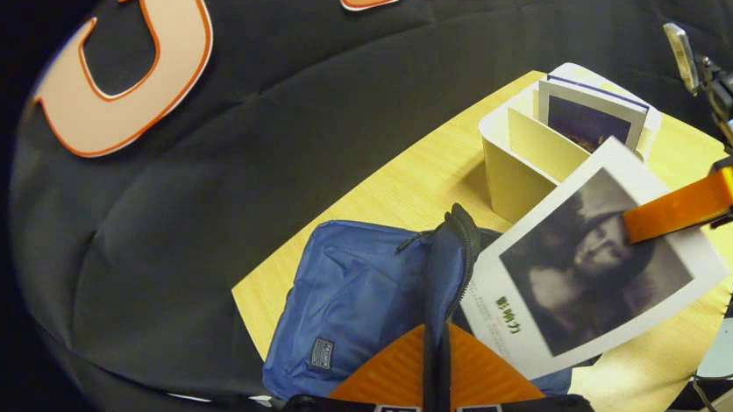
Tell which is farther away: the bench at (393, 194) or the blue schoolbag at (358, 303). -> the bench
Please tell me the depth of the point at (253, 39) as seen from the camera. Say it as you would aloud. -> twenty-seven centimetres
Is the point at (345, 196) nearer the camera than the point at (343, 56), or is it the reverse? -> the point at (343, 56)
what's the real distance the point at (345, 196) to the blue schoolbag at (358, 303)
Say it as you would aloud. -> twenty-seven centimetres
